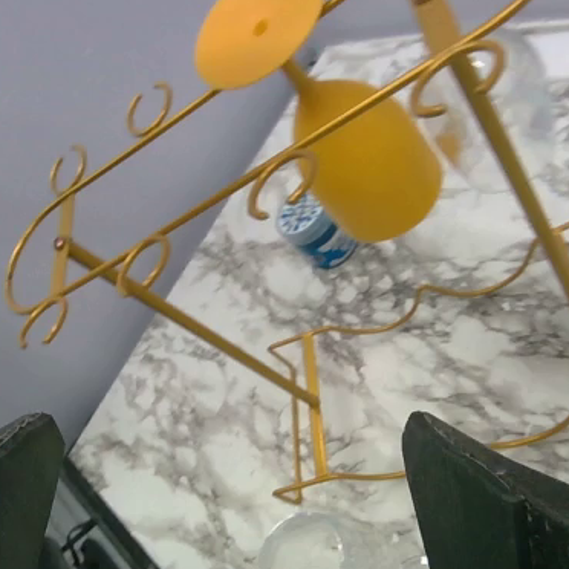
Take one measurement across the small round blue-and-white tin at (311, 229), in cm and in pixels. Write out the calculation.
Real size: about 9.1 cm
Edge pixels: (285, 203), (344, 262)
Size in the image = sqrt((344 - 285)^2 + (262 - 203)^2) = 83 px
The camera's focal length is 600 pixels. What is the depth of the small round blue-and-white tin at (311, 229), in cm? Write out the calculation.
Distance from the camera = focal length * real size / size in the image = 600 * 9.1 / 83 = 65.8 cm
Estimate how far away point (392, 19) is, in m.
0.774
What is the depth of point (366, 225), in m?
0.402
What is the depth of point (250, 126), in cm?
91.1
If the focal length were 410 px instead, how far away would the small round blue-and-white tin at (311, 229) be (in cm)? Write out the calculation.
Distance from the camera = focal length * real size / size in the image = 410 * 9.1 / 83 = 45.0 cm
